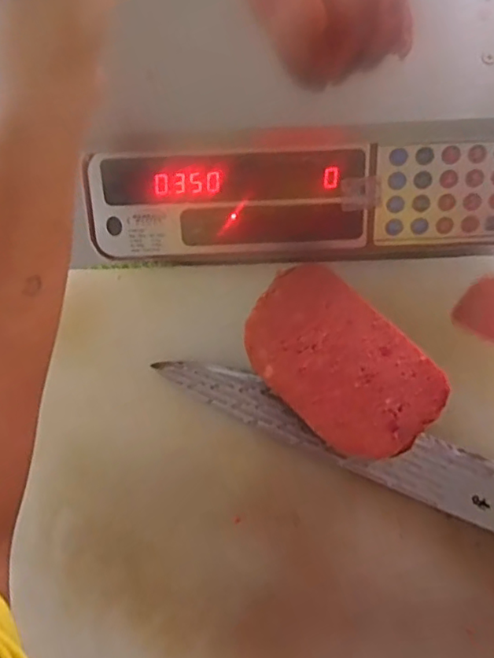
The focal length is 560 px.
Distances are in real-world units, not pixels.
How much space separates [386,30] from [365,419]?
26.1cm

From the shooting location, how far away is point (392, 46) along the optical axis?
14.32 inches

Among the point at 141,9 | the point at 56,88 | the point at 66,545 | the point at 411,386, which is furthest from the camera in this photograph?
the point at 141,9

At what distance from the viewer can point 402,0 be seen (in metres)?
0.346

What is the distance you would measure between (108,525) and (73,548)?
2.6 cm

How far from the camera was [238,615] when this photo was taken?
407 mm

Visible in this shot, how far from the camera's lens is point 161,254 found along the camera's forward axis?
1.399ft

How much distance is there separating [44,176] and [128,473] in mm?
253

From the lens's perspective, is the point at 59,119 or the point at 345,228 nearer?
the point at 59,119

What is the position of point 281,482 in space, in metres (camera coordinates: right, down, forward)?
(0.023, 0.102, 0.415)

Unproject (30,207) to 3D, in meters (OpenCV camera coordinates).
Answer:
(-0.089, -0.051, 0.224)

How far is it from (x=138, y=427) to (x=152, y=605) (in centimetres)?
11.2

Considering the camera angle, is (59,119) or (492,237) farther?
(492,237)

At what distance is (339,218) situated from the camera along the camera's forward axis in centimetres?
41.5

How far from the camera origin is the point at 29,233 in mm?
228

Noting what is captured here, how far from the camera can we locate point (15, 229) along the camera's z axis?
223 mm

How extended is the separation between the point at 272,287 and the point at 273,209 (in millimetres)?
66

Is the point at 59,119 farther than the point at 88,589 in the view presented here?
No

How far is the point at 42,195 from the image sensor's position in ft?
0.743

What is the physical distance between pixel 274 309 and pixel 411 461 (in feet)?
0.470

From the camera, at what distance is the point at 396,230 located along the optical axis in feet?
1.374

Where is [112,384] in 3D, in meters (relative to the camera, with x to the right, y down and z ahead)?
(-0.099, 0.036, 0.426)

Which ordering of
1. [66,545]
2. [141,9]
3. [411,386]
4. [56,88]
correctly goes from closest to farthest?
1. [56,88]
2. [411,386]
3. [66,545]
4. [141,9]
